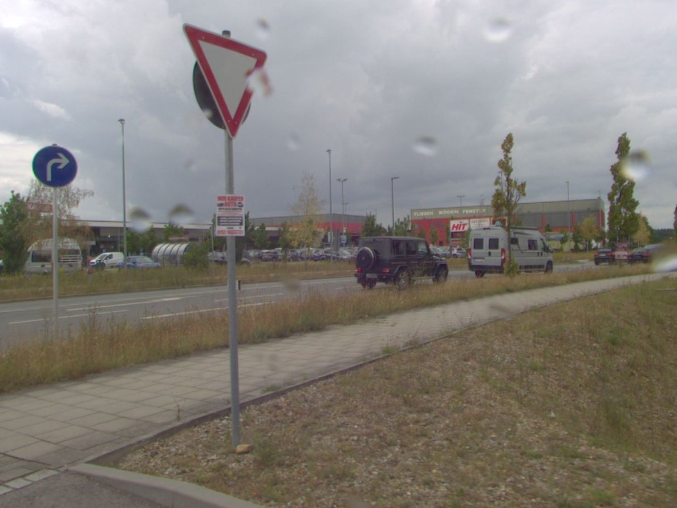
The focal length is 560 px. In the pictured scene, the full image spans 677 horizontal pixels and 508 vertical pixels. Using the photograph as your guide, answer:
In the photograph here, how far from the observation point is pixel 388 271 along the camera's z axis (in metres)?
20.4

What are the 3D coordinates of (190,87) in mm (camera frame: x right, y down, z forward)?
(-1097, -1181, 4082)

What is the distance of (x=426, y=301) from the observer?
559 inches

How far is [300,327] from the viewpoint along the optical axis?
10.2 metres

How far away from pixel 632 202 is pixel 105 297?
26361 millimetres

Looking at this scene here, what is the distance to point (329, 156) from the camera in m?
52.0

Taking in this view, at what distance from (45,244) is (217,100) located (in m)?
27.5

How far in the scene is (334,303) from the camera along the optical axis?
12.4 meters

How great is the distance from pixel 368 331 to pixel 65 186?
532 centimetres

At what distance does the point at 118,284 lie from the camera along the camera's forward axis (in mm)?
23856

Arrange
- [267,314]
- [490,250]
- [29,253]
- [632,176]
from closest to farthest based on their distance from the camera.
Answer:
[267,314] < [490,250] < [632,176] < [29,253]

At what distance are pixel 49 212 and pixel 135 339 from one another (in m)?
21.8

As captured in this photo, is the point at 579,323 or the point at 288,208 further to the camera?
the point at 288,208

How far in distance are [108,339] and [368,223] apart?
46326 mm

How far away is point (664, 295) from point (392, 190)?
31.3 m

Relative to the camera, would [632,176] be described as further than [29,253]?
No

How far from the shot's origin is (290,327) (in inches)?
389

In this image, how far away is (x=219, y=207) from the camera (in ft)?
199

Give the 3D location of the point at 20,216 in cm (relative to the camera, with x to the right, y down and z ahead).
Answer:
(-1872, -212, 3265)

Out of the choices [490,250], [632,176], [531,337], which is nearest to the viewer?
[531,337]

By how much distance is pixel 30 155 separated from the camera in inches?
309

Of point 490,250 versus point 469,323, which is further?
point 490,250

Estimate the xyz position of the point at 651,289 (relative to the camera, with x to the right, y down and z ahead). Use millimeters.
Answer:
(9734, 1050, 17583)
